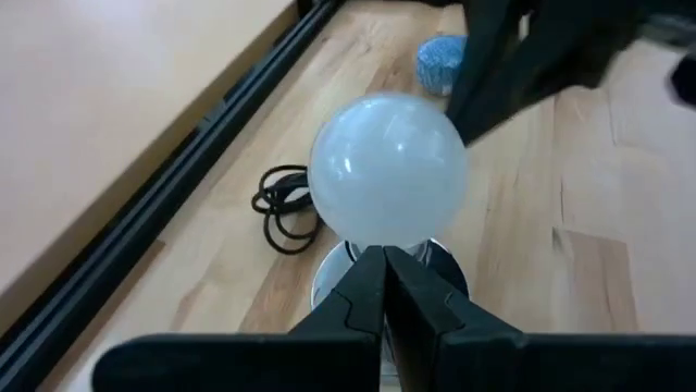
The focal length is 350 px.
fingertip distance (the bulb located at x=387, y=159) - 3 centimetres
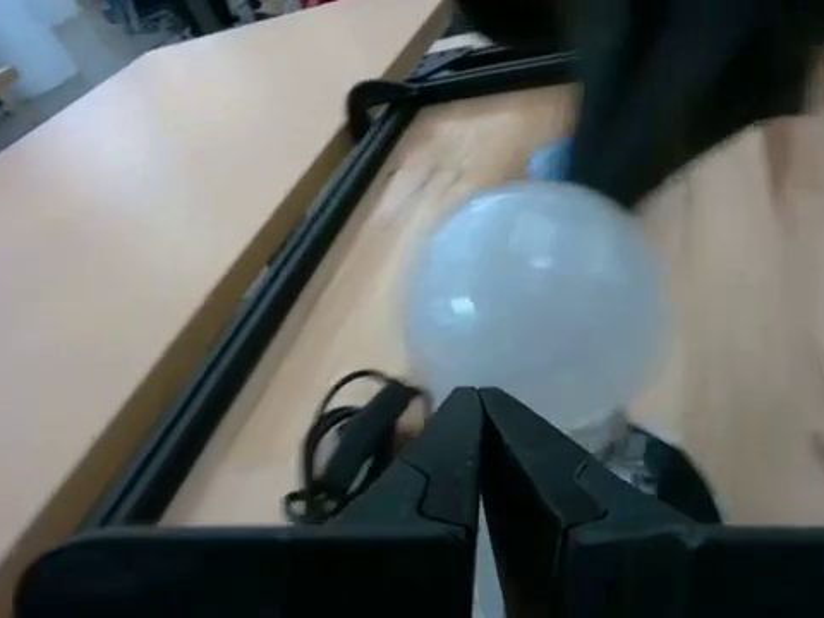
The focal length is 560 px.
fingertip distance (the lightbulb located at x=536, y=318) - 3 centimetres
